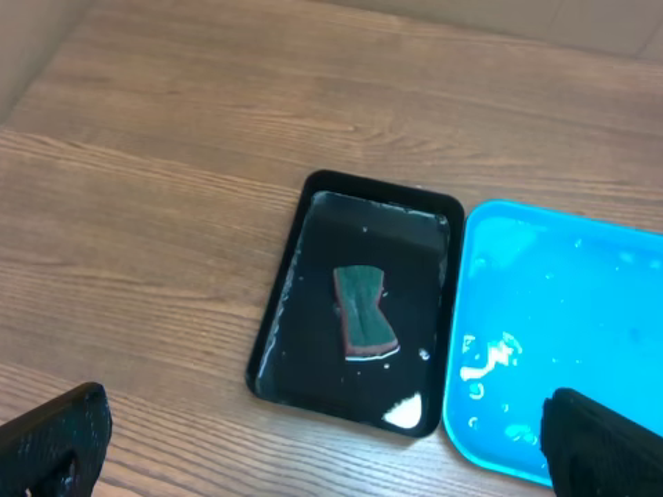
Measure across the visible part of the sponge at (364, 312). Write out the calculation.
Physical size ≈ 10.2 cm
Edge pixels: (355, 266), (374, 358)
Size in pixels = √((374 - 355)² + (358 - 266)²) = 94 px
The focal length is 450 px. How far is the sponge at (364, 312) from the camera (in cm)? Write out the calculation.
Distance from the camera = focal length × physical size / size in pixels = 450 × 10.2 / 94 = 48.8 cm
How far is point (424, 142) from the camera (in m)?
0.601
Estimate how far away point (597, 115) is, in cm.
63.5
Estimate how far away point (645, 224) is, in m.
0.553
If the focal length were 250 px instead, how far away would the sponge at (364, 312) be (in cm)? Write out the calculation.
Distance from the camera = focal length × physical size / size in pixels = 250 × 10.2 / 94 = 27.1 cm
